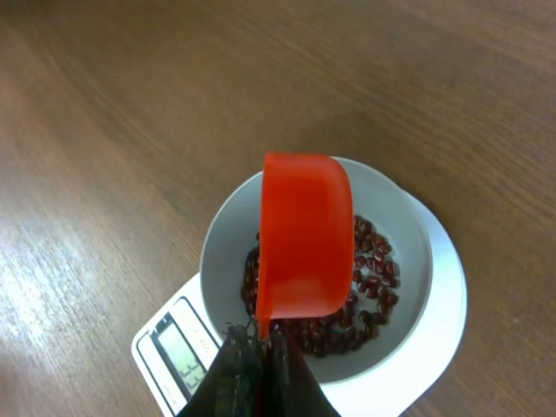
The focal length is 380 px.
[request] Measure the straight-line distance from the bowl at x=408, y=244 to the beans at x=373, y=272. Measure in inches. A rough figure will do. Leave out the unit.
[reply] 1
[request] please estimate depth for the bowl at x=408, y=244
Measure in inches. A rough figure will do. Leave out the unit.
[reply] 8
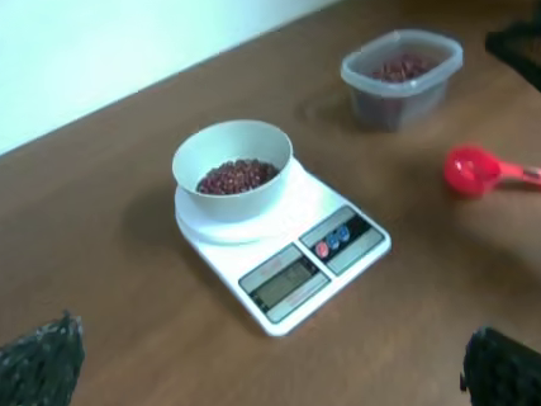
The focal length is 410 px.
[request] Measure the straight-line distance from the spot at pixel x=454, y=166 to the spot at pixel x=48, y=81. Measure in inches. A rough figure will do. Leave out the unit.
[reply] 23
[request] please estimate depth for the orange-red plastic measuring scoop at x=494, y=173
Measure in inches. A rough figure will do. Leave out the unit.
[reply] 17
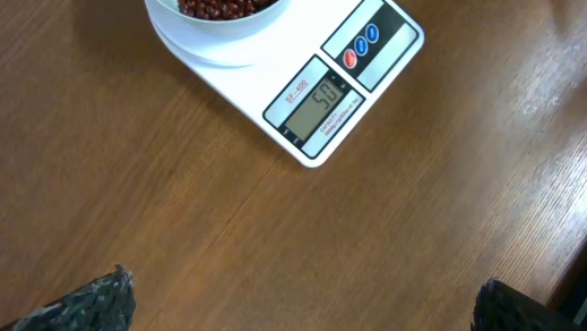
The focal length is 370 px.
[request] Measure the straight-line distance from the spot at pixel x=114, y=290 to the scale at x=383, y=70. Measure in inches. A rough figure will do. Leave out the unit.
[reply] 10
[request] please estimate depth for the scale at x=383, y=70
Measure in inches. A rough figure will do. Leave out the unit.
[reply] 12
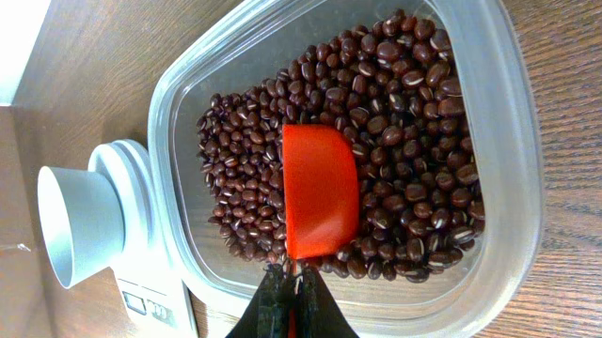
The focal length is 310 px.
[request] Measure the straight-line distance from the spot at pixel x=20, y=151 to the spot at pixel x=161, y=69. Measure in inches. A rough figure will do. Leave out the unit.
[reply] 35
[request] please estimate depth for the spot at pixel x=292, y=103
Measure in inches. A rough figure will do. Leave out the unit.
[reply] 5
